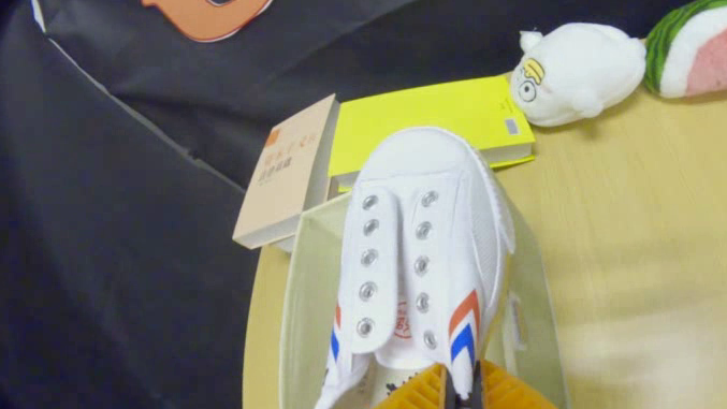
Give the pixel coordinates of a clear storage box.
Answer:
[294,309]

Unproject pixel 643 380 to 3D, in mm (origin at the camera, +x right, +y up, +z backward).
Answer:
(227, -179, -185)

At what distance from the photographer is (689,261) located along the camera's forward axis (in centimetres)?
21.5

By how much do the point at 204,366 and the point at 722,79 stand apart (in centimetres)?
123.8

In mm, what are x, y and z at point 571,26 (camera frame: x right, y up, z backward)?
(239, 270, -324)

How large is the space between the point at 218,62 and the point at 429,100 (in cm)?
49.5

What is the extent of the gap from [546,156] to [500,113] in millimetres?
88

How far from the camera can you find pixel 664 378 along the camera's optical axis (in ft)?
0.566

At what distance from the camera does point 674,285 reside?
0.215 meters

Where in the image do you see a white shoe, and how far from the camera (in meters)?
(412,256), 0.154 meters

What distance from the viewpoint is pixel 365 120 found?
0.478 meters

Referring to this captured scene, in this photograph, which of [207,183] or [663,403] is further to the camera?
[207,183]

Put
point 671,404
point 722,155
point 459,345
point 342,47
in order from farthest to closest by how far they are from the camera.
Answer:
point 342,47
point 722,155
point 671,404
point 459,345

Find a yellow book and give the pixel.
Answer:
[422, 118]

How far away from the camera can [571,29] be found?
319 mm

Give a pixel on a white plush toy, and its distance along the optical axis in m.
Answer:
(576, 75), 0.316 m

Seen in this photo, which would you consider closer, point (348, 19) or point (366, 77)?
point (348, 19)

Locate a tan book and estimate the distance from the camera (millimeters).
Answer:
(289, 171), 498 millimeters

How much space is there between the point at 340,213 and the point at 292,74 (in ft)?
1.586

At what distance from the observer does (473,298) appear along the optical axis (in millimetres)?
126

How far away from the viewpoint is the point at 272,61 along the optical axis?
25.36 inches

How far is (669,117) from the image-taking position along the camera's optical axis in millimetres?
301
